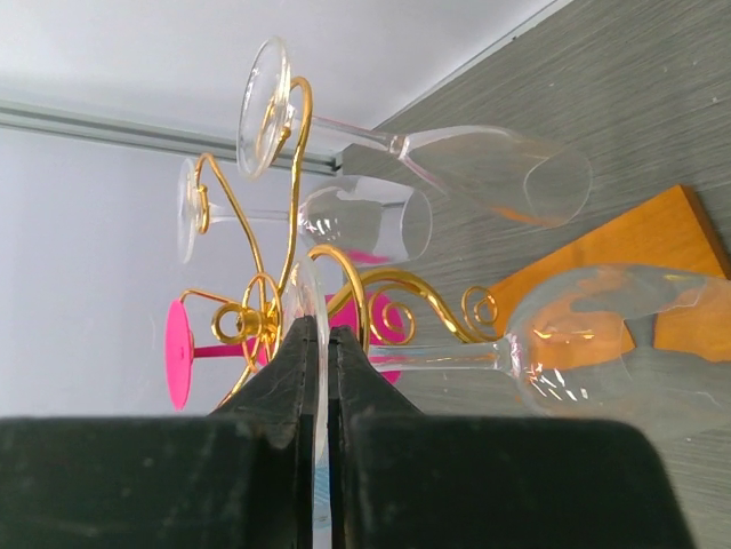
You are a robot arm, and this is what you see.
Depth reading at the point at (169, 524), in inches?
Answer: ~1.2 in
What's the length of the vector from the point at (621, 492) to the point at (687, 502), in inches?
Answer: ~17.5 in
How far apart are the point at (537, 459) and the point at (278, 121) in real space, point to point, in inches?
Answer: ~9.0 in
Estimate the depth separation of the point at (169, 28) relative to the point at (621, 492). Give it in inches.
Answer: ~19.3 in
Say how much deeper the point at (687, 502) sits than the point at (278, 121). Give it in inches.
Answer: ~5.7 in
